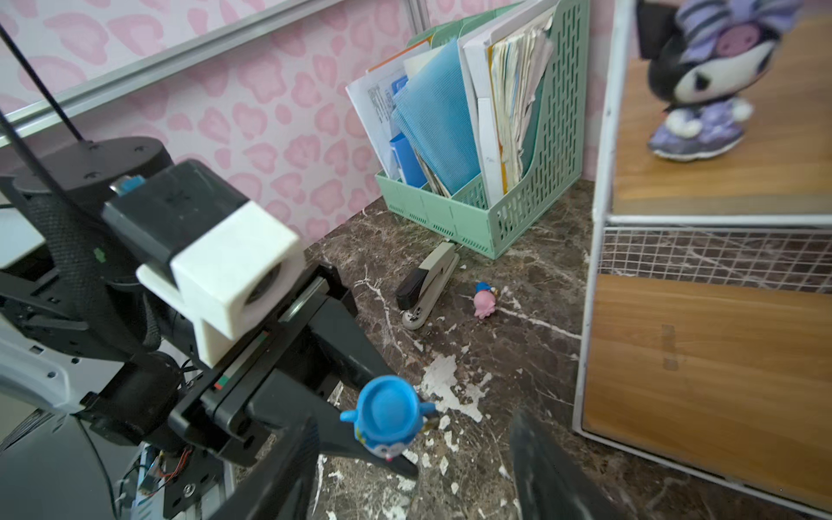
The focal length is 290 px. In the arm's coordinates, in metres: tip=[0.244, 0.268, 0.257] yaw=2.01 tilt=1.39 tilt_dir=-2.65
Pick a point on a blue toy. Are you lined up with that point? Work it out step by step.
Blue toy: pixel (388, 417)
Going straight down, the gripper lands: below the picture
Gap right in the picture: about -0.013 m
Gap up in the picture: about 0.010 m
Picture right, in the arm's axes = (cos(yaw), sin(yaw)) = (cos(2.01), sin(2.01)) = (-0.425, 0.905)
Picture up, in the arm's axes = (-sin(yaw), cos(yaw)) = (-0.905, -0.425)
Move = gap right * picture right + gap up * picture up = -0.013 * (-0.425, 0.905) + 0.010 * (-0.905, -0.425) = (-0.004, -0.016) m
New position = tip + move = (0.244, 0.268) + (-0.004, -0.016) = (0.240, 0.252) m
Length of the move = sqrt((-0.004)^2 + (-0.016)^2) = 0.016 m
Lined up (within 0.02 m)? 0.016 < 0.02, so yes
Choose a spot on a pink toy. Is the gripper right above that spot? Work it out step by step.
Pink toy: pixel (484, 302)
Going straight down, the gripper lands: below the picture
Gap right in the picture: about 0.036 m
Gap up in the picture: about 0.239 m
Picture right, in the arm's axes = (cos(yaw), sin(yaw)) = (cos(2.01), sin(2.01)) = (-0.425, 0.905)
Picture up, in the arm's axes = (-sin(yaw), cos(yaw)) = (-0.905, -0.425)
Move = gap right * picture right + gap up * picture up = 0.036 * (-0.425, 0.905) + 0.239 * (-0.905, -0.425) = (-0.232, -0.069) m
New position = tip + move = (0.244, 0.268) + (-0.232, -0.069) = (0.012, 0.199) m
Length of the move = sqrt((-0.232)^2 + (-0.069)^2) = 0.242 m
Lined up (within 0.02 m)? 0.242 >= 0.02, so no
